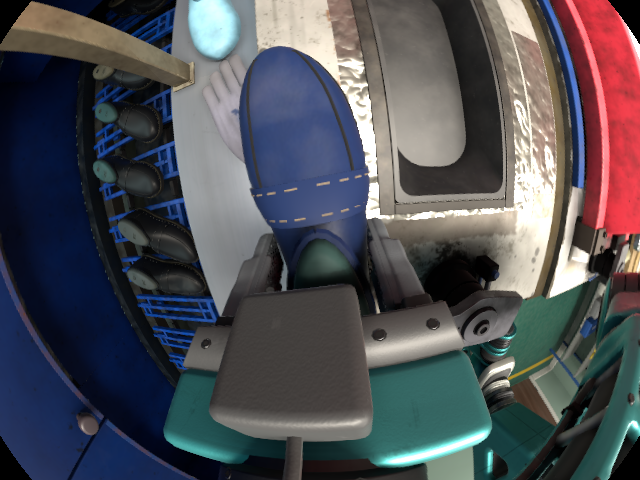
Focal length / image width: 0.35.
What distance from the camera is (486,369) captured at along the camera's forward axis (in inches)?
16.59

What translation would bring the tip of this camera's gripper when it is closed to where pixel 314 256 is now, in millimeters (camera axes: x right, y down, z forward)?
(-4, 6, -52)

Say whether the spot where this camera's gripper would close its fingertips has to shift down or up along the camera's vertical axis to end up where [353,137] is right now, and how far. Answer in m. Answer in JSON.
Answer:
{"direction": "up", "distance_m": 0.064}

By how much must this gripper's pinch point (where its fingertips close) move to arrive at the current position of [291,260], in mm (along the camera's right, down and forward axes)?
(-16, 9, -42)

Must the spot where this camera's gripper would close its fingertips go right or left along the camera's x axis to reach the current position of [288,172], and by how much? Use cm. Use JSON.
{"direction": "left", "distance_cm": 1.9}

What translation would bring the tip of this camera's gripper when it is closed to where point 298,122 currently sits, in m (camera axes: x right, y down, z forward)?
(-0.014, -0.070, -0.038)

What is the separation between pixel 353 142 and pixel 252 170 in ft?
0.210

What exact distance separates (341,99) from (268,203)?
0.268ft

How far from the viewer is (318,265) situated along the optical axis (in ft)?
0.353

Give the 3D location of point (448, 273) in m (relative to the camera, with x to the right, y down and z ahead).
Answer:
(0.145, 0.038, 0.224)

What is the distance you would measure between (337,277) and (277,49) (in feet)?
0.485

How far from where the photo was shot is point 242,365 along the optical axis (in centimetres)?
3.9

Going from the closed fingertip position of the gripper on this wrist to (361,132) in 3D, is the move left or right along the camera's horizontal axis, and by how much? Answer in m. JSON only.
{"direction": "right", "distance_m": 0.038}

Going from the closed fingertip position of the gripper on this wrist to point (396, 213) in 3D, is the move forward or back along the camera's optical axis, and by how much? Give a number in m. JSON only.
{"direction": "forward", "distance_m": 0.059}

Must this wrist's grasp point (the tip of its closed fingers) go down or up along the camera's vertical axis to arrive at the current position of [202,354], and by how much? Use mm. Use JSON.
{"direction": "down", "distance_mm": 39}

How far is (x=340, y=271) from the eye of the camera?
10.9 cm

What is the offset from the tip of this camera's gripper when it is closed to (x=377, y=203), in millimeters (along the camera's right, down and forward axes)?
(55, -38, 59)

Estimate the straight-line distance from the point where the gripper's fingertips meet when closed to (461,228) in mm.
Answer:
171

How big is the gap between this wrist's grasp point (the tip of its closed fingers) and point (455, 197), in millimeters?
158

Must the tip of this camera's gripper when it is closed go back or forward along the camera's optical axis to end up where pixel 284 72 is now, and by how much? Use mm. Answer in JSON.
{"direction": "back", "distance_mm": 46}
